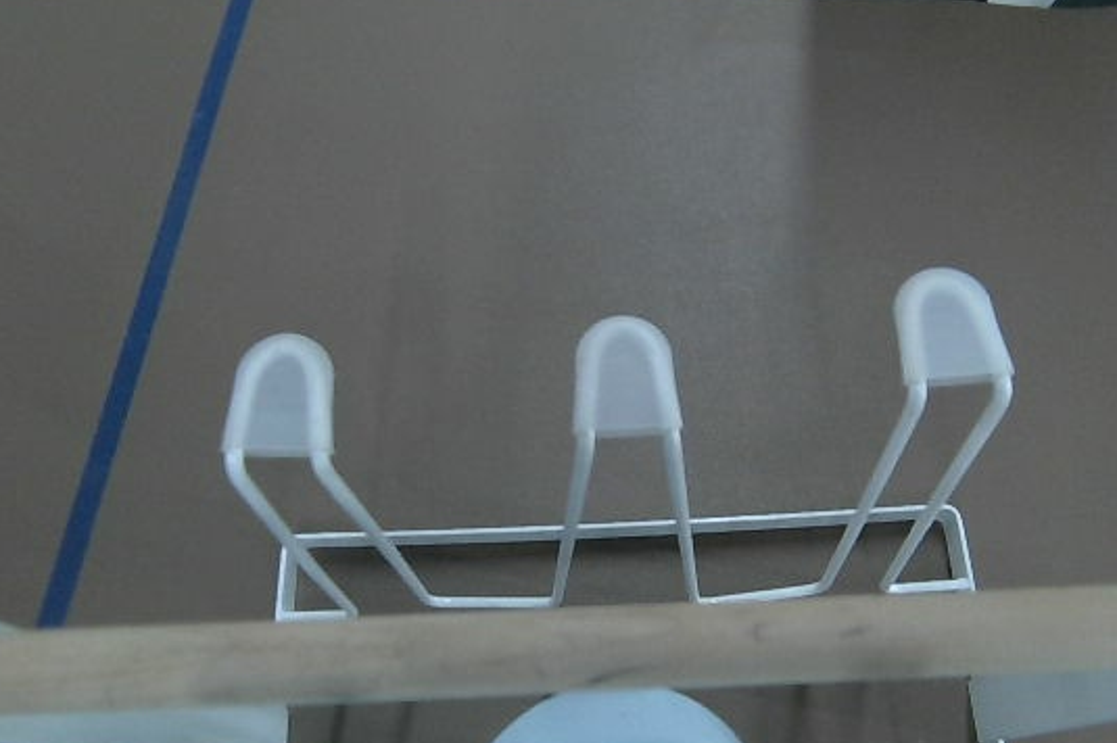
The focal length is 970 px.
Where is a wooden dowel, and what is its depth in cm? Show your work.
Position in the image: (560, 639)
Endpoints: (610, 607), (613, 685)
Size in pixels = sqrt((613 - 610)^2 + (685 - 607)^2) = 78 px
Physical size ≈ 1.2 cm
Distance from the camera = focal length * physical size / size in pixels = 970 * 1.2 / 78 = 14.9 cm
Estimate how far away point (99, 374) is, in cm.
36.2
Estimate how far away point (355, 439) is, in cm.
35.0
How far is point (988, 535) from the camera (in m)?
0.332
